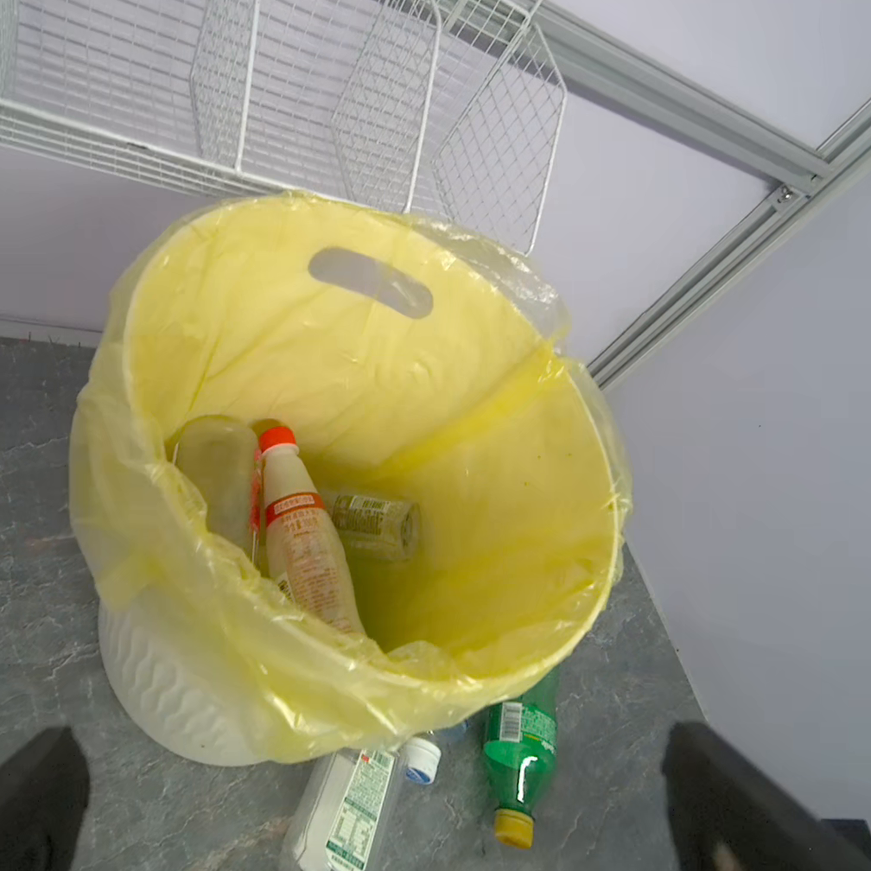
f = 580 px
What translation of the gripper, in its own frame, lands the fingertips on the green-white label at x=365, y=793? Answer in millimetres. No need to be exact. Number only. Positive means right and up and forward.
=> [5, -311, 200]
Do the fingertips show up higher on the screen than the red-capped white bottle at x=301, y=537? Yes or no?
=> no
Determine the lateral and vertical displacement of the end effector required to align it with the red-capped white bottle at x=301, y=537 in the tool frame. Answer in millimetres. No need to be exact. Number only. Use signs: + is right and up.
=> [-37, -153]
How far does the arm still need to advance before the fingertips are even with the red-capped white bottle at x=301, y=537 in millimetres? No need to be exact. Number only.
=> 267
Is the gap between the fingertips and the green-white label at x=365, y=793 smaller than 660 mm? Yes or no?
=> yes
